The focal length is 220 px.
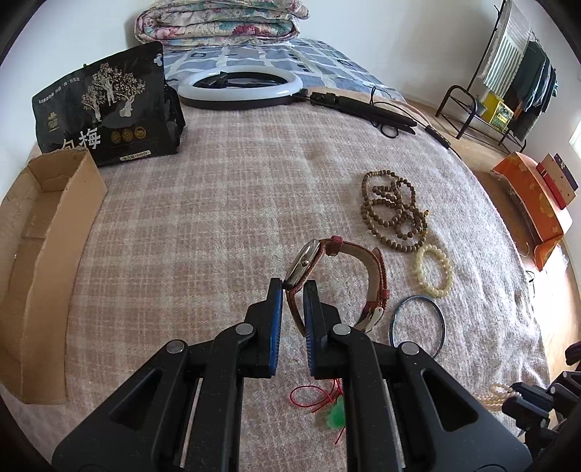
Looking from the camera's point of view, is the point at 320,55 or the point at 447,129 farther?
the point at 447,129

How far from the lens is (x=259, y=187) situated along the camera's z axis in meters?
0.232

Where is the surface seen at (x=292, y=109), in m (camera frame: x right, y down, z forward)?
(0.003, -0.204, 0.343)

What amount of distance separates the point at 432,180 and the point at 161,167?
1.267 ft

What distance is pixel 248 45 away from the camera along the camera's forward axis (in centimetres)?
72.2

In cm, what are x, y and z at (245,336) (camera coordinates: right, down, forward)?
(-1.7, 3.9, 7.4)

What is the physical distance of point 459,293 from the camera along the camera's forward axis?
19.5cm

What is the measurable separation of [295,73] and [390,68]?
1.343 meters

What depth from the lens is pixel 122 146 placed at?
0.209 m

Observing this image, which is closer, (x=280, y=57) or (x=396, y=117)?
(x=396, y=117)

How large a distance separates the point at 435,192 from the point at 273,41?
95.6 centimetres

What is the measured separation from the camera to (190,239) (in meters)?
0.187

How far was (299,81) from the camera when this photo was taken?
0.381 meters

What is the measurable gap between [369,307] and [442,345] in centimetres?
13.0

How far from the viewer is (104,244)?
16.7cm

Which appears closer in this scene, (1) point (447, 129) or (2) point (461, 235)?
(2) point (461, 235)

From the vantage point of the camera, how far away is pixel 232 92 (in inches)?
11.85

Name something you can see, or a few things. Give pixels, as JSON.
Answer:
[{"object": "black pouch", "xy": [105, 109]}]
